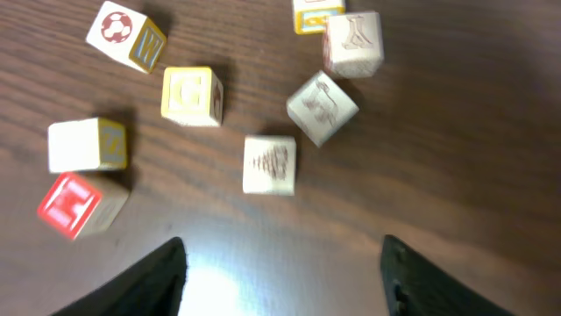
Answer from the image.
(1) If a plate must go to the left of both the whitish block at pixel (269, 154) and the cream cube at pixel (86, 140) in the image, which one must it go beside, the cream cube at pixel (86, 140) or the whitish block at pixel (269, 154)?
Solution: the cream cube
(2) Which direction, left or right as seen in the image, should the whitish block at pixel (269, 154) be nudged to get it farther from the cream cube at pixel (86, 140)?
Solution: right
